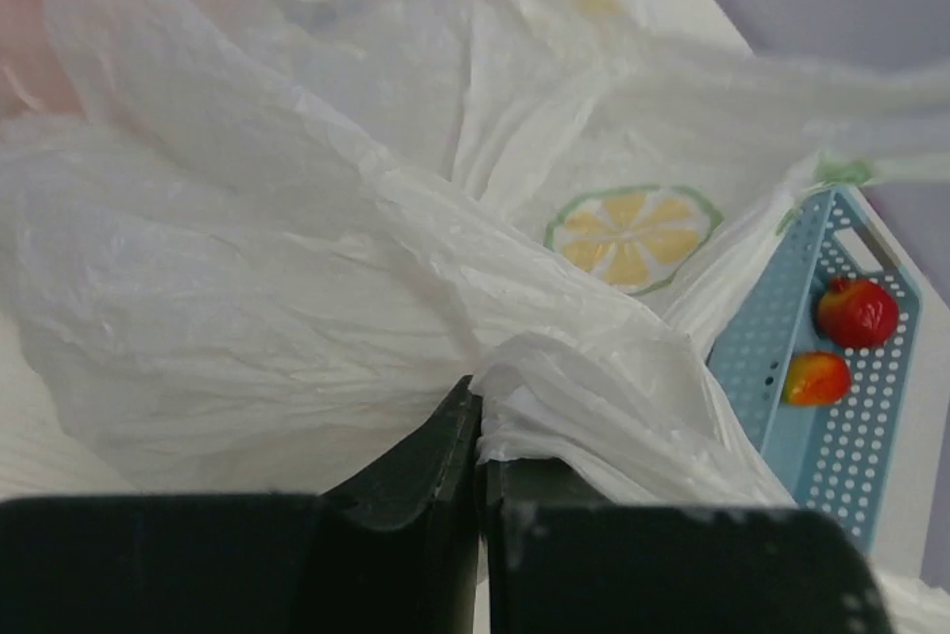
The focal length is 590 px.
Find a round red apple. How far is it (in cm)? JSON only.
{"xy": [856, 316], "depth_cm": 59.5}
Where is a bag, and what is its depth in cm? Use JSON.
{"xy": [344, 189], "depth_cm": 21.4}
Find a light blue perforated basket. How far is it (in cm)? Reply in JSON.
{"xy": [825, 445], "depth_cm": 61.9}
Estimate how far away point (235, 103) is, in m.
0.223
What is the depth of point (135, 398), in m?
0.230
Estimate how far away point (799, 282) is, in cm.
50.3
